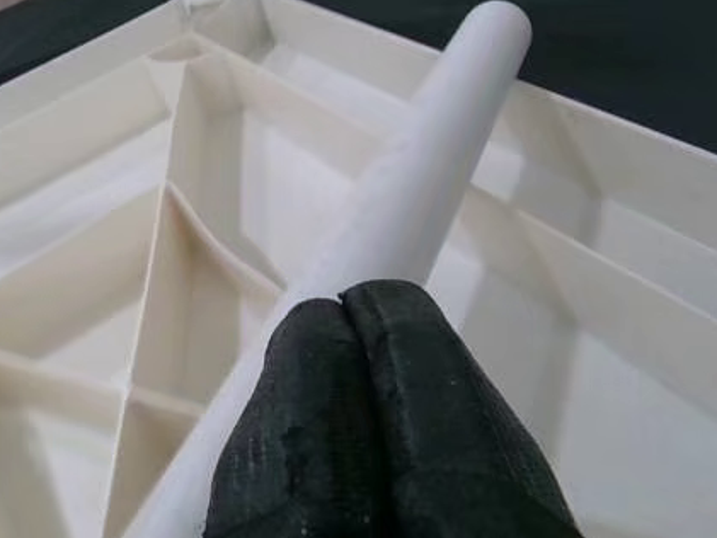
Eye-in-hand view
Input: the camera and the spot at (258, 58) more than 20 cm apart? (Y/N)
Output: Y
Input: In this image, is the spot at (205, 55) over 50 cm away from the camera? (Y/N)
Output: N
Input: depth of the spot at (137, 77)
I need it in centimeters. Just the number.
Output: 31
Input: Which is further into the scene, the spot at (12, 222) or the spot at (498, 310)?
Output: spot at (12, 222)
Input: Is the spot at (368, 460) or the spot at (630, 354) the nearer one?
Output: spot at (368, 460)
